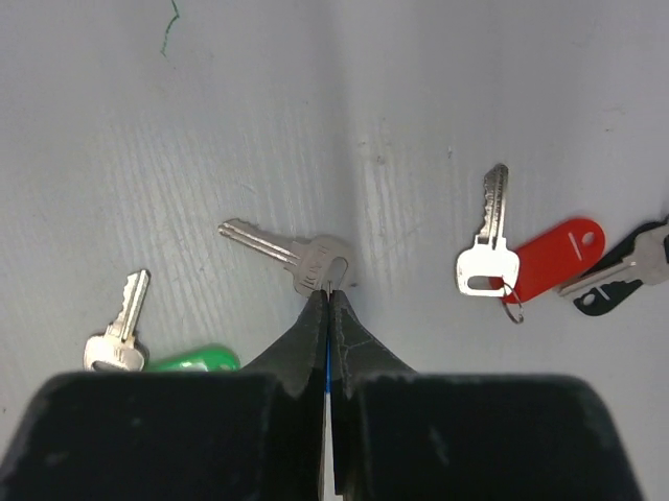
Prompt: Before I go further, how long is the red tag? Answer in centimetres.
Response: 3.7 cm

Prompt: So how far is the red tag at 554,258 from the silver key at 488,260? Answer in centimetres.
Response: 2.7 cm

Prompt: Give me the width of the red tag, please. Answer in centimetres.
Response: 2.1 cm

Prompt: I'd like the distance from the camera to the red tag. Answer in centimetres.
Response: 16.2 cm

